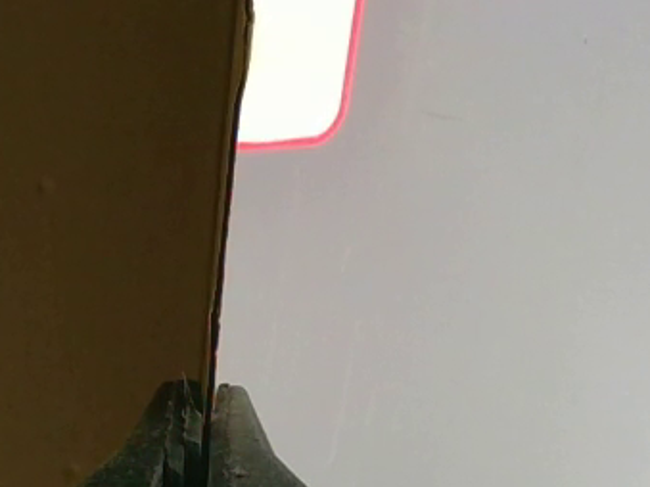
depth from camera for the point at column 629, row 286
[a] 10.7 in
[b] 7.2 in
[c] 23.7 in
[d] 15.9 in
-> [c] 23.7 in
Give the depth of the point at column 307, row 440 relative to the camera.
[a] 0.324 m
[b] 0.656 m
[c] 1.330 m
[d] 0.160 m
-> [b] 0.656 m
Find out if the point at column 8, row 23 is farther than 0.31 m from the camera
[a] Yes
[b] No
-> [b] No
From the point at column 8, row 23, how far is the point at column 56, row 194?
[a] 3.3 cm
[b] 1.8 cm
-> [a] 3.3 cm
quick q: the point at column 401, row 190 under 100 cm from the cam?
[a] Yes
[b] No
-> [a] Yes
